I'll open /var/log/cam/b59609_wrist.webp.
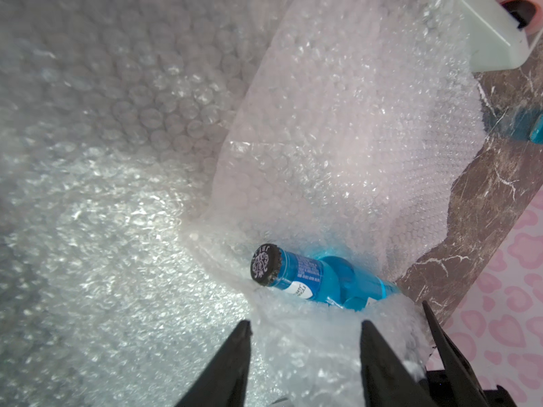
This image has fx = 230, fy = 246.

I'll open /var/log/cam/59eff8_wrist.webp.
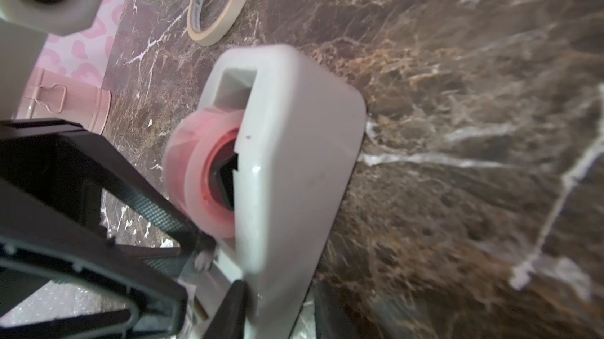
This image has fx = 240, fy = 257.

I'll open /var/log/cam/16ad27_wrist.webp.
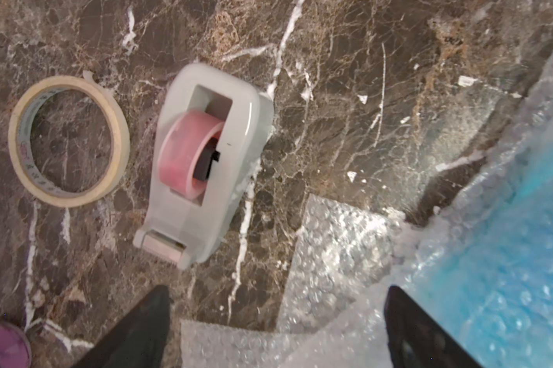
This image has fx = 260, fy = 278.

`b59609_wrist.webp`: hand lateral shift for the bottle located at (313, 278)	0.7 cm to the right
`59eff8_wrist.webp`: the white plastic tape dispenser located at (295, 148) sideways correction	0.5 cm to the right
